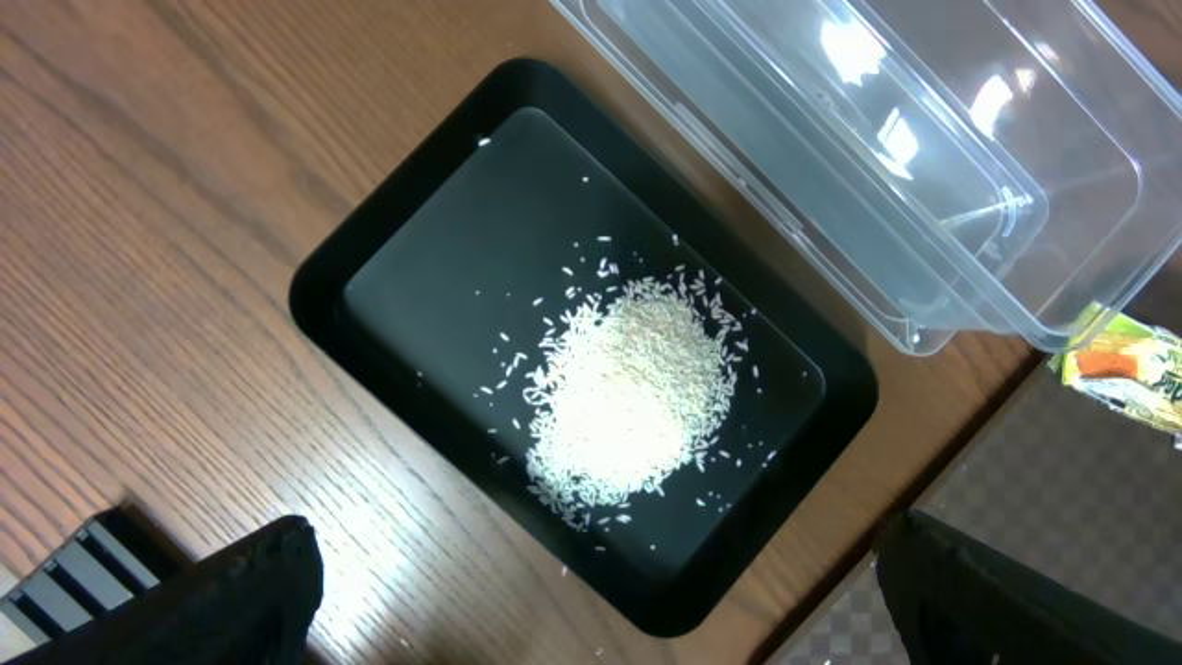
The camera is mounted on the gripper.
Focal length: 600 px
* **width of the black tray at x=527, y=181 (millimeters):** 203
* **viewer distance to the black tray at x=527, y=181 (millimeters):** 348
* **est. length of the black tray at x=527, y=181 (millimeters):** 287
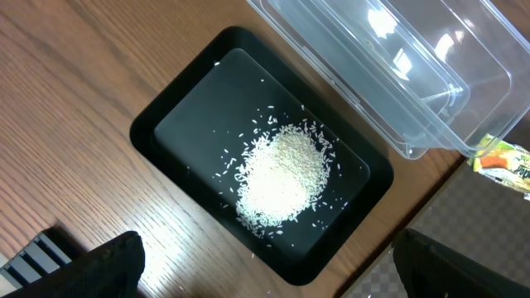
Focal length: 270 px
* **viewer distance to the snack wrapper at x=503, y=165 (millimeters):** 359
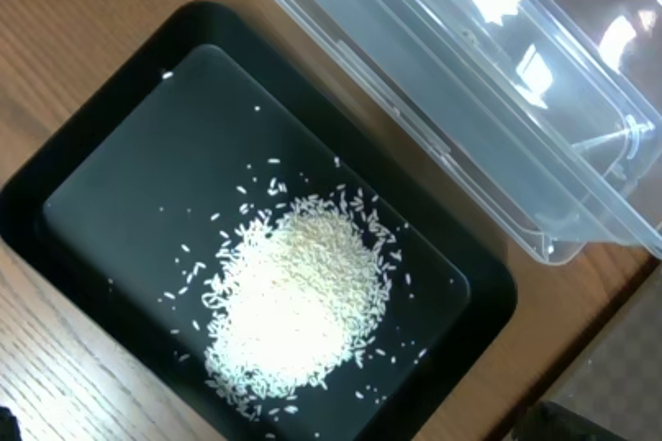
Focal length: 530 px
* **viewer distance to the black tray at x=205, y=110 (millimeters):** 348
